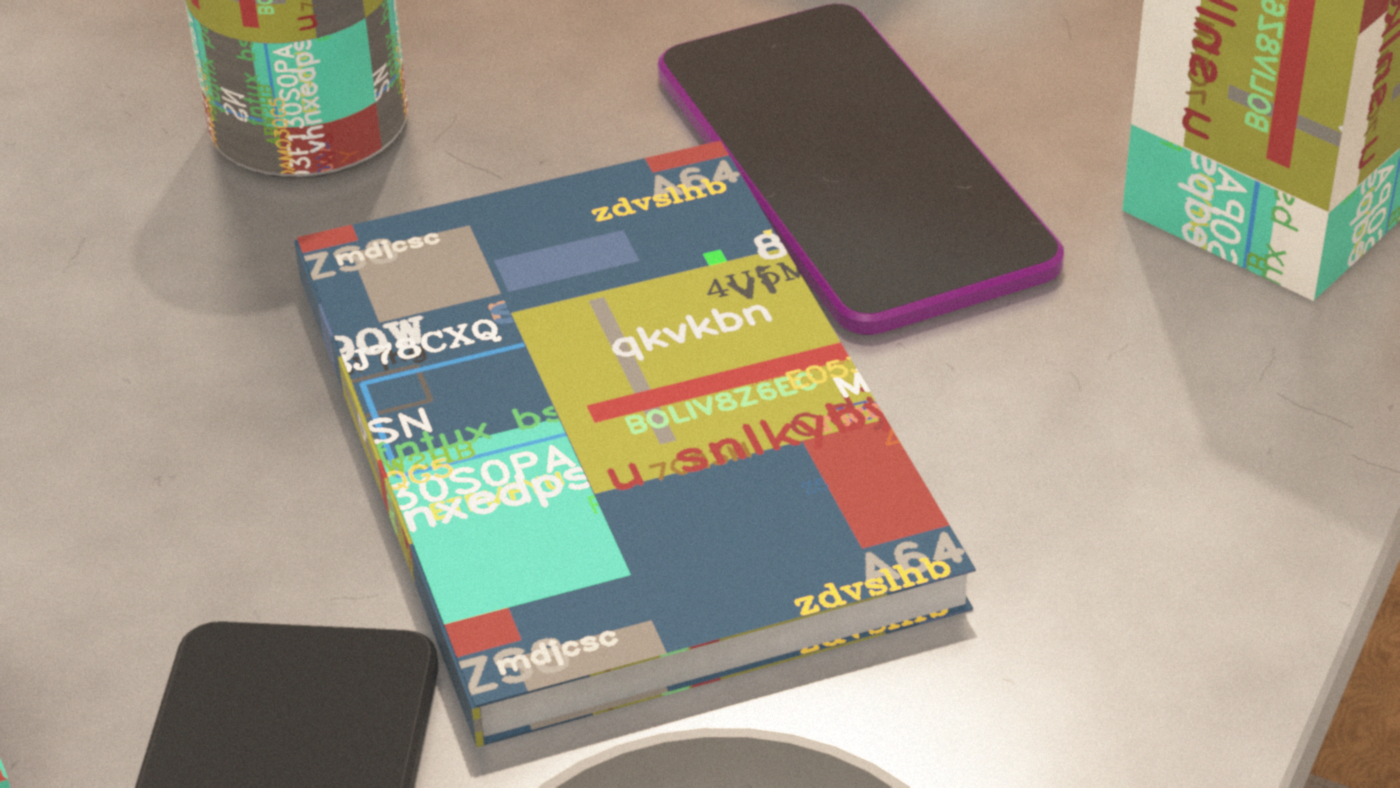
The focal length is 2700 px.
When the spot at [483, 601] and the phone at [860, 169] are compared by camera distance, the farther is the phone at [860, 169].
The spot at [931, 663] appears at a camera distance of 28 inches.
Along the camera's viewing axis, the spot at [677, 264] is 32 inches out.
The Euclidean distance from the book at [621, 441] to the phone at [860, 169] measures 6 inches.
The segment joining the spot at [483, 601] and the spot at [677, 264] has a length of 6 inches.
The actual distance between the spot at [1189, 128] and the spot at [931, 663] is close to 8 inches.
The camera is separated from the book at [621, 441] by 30 inches.
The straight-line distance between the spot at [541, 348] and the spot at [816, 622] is 5 inches.
